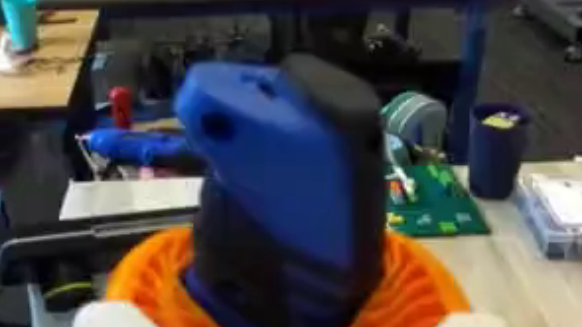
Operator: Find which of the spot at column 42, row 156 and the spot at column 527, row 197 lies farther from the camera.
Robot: The spot at column 42, row 156
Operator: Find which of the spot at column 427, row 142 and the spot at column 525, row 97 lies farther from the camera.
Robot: The spot at column 525, row 97
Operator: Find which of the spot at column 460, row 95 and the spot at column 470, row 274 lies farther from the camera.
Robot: The spot at column 460, row 95
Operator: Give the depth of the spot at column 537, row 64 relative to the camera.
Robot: 3.23 metres
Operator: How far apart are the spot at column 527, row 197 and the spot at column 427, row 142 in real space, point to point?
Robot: 0.31 metres
